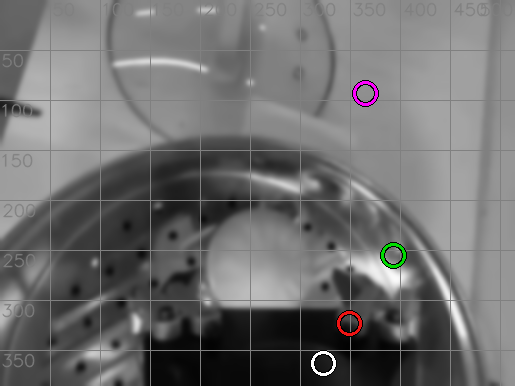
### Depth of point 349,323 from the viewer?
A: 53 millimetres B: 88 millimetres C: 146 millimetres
C: 146 millimetres

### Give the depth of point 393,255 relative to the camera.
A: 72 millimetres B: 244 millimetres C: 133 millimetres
B: 244 millimetres

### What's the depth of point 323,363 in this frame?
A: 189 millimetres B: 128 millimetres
B: 128 millimetres

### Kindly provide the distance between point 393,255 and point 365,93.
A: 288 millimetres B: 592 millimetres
A: 288 millimetres

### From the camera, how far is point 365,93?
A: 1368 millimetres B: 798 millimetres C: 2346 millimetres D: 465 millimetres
D: 465 millimetres

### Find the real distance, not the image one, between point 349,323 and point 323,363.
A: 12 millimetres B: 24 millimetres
B: 24 millimetres

